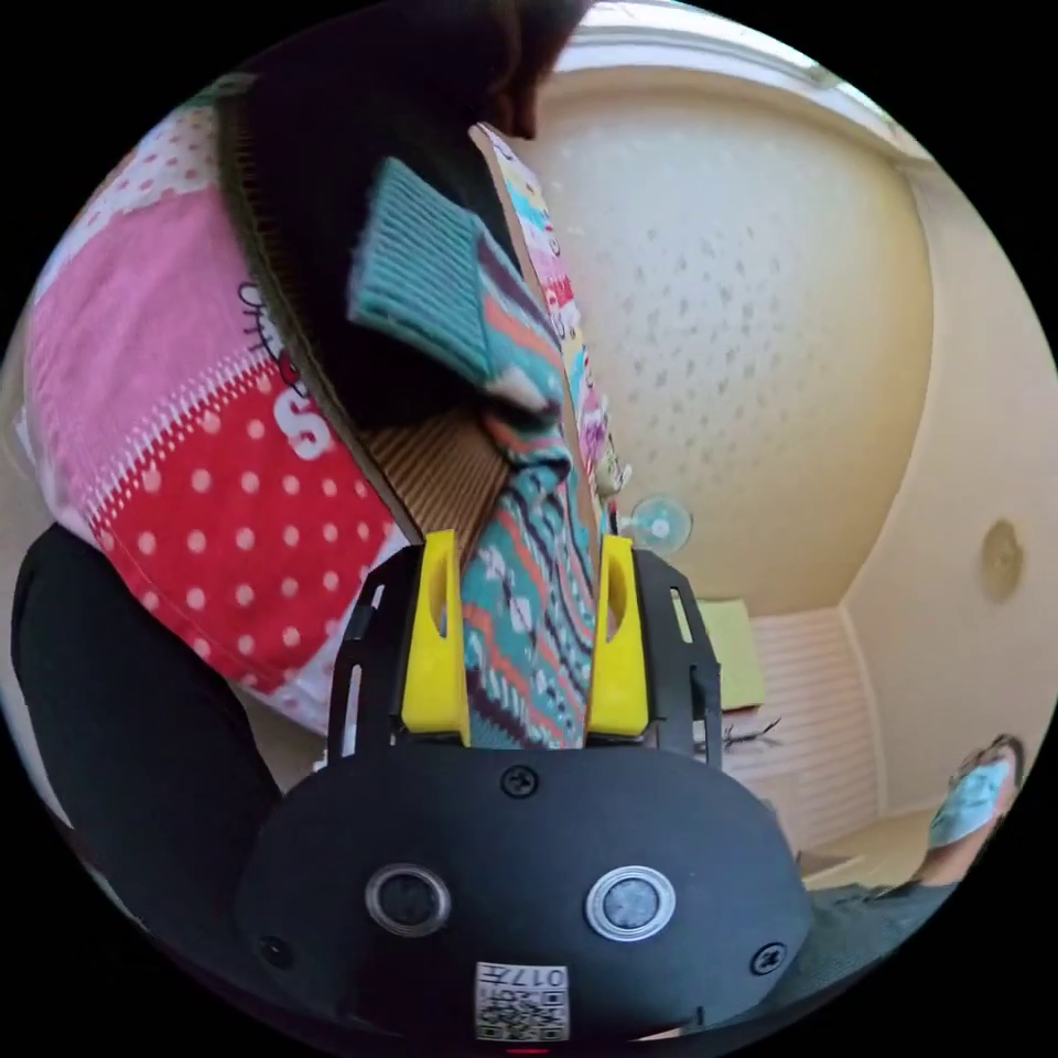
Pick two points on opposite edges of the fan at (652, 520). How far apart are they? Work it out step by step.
True span ≈ 34.4 cm
Opposite edges: (637, 505), (680, 548)
Apparent span = √((680 - 637)² + (548 - 505)²) = 61 px
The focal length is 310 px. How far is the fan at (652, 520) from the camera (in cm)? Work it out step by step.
Depth = focal length · true span / apparent span = 310 · 34.4 / 61 = 174.8 cm
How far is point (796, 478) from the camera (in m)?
1.495
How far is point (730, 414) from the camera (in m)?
1.385
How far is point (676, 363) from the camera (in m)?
1.289
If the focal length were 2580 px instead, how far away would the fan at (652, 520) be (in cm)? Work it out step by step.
Depth = focal length · true span / apparent span = 2580 · 34.4 / 61 = 1455.0 cm
